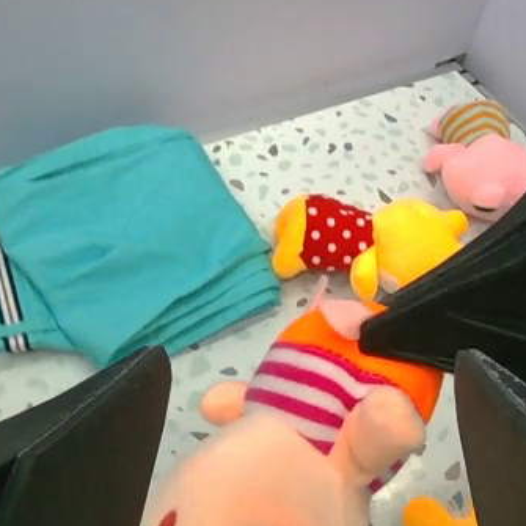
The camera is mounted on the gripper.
Ignore everything else; how wide is the red dotted dress seen at 339,228? A rough figure will do.
=> roughly 0.07 m
Depth comparison between the red dotted dress seen at 339,228 and the peach stuffed toy seen at 485,168: which is farther?
=> The peach stuffed toy, by depth.
